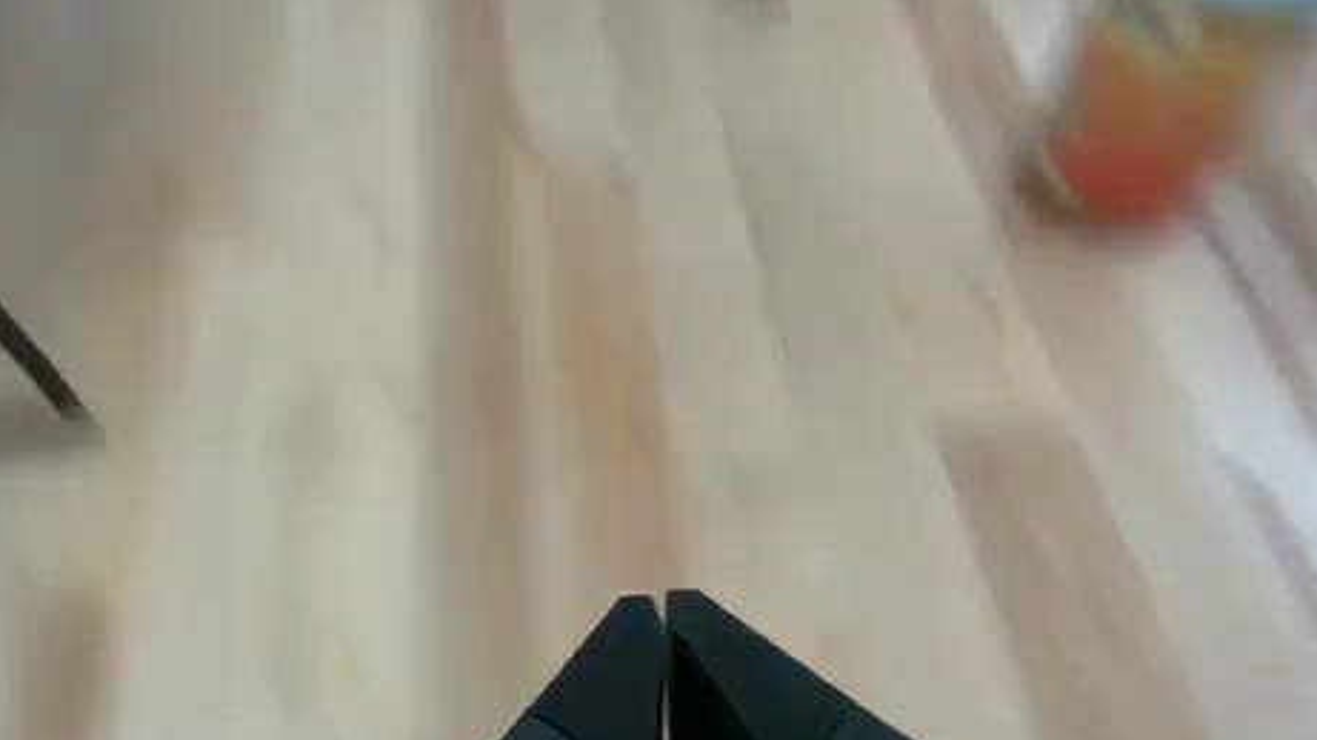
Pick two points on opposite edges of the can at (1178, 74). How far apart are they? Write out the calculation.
Physical size ≈ 6.0 cm
Edges: (1087, 24), (1255, 116)
Size in pixels = sqrt((1255 - 1087)^2 + (116 - 24)^2) = 192 px
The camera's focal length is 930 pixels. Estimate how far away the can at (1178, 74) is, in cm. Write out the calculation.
Depth = focal length * physical size / size in pixels = 930 * 6.0 / 192 = 29.1 cm
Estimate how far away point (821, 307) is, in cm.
34.0
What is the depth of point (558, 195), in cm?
37.3
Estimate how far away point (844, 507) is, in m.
0.30
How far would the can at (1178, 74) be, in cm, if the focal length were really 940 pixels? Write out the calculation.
Depth = focal length * physical size / size in pixels = 940 * 6.0 / 192 = 29.4 cm
